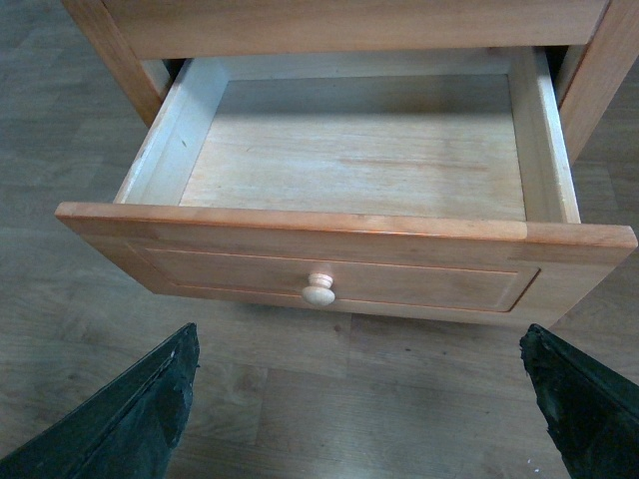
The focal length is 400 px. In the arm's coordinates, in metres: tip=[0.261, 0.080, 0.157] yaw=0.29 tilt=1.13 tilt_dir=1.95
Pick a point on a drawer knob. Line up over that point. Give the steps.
Drawer knob: at (318, 294)
Where the gripper would land: (387, 476)
Error right in the picture ≈ -0.037 m
Error up in the picture ≈ 0.095 m
Picture right, in the arm's axes = (cos(yaw), sin(yaw)) = (cos(0.29), sin(0.29)) = (0.958, 0.286)
Picture up, in the arm's axes = (-sin(yaw), cos(yaw)) = (-0.286, 0.958)
Move = error right × picture right + error up × picture up = -0.037 × (0.958, 0.286) + 0.095 × (-0.286, 0.958) = (-0.063, 0.080) m
New position = tip + move = (0.261, 0.080) + (-0.063, 0.080) = (0.198, 0.160) m
Distance to move = √((-0.063)² + 0.080²) = 0.102 m
Lined up before the move (within 0.02 m)? 0.102 ≥ 0.02, so no
